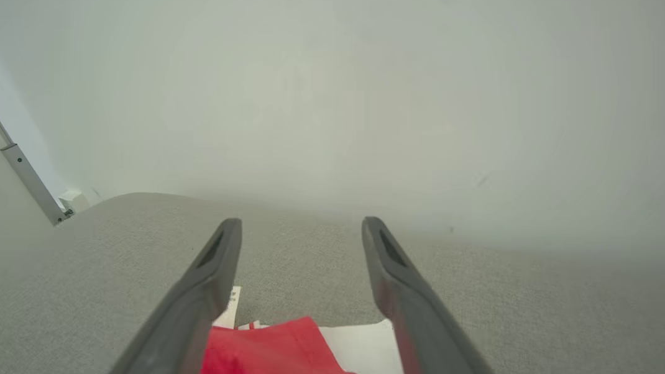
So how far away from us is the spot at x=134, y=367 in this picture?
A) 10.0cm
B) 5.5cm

B

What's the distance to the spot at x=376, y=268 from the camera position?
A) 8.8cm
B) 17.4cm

A

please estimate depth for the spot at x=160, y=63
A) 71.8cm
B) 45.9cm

B

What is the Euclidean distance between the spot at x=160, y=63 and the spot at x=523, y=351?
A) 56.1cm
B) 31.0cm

A

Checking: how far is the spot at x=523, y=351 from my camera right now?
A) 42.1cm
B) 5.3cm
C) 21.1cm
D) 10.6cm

C

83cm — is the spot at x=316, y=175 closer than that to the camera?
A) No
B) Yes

B

